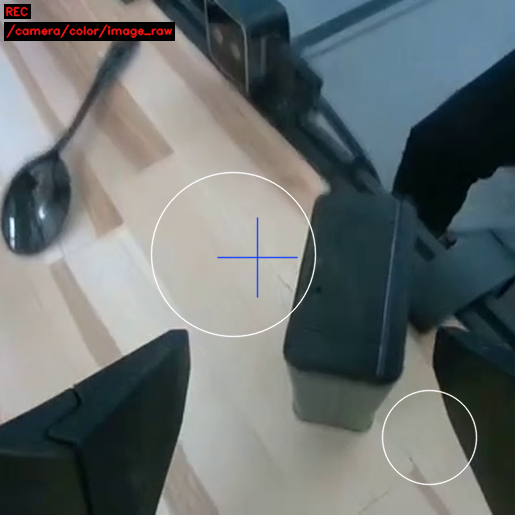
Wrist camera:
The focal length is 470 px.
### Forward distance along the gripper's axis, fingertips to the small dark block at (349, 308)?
0.5 inches

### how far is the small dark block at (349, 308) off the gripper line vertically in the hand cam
up: 0.1 inches

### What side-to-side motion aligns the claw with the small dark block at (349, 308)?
right: 0.3 inches

